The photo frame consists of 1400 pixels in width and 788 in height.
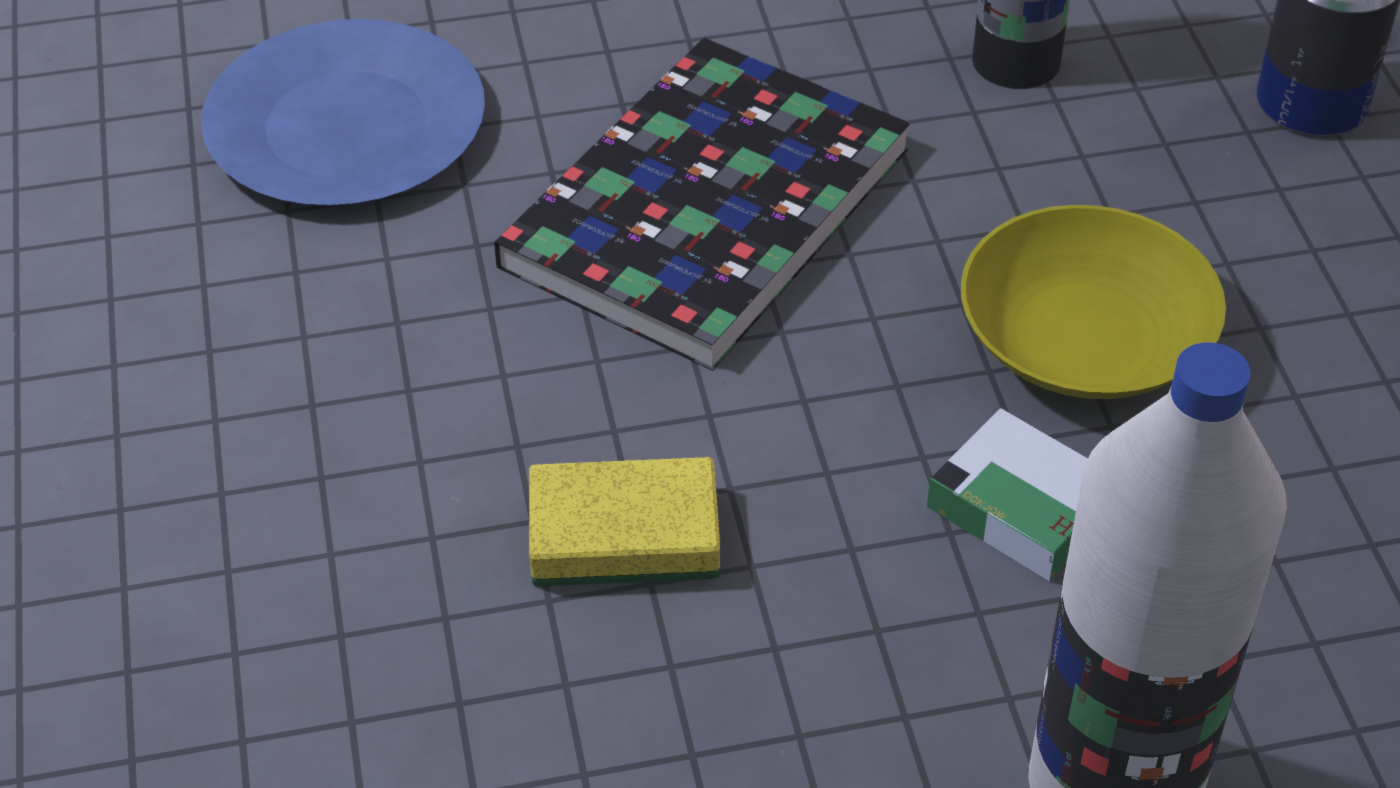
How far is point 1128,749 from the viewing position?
41.78 inches

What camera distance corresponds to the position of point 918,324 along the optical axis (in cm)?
137.8

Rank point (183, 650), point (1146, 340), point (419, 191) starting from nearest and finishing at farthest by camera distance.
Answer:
point (183, 650), point (1146, 340), point (419, 191)

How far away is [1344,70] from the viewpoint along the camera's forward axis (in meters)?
1.443

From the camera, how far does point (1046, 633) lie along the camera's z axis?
1222mm

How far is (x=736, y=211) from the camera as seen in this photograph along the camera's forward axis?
141.2cm

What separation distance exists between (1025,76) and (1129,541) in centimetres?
61.7

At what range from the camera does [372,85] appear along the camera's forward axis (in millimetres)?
1524

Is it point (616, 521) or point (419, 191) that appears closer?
point (616, 521)

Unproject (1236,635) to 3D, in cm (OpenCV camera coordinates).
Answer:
(23.8, 10.7, 100.8)

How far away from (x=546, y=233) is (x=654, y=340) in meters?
0.100

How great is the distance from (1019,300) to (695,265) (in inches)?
7.82

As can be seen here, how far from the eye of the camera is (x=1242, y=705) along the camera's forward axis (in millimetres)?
1191

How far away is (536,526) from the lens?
1239 mm

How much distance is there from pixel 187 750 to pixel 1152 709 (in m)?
0.494

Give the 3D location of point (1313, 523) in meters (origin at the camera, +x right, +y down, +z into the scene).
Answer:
(0.344, 0.073, 1.272)
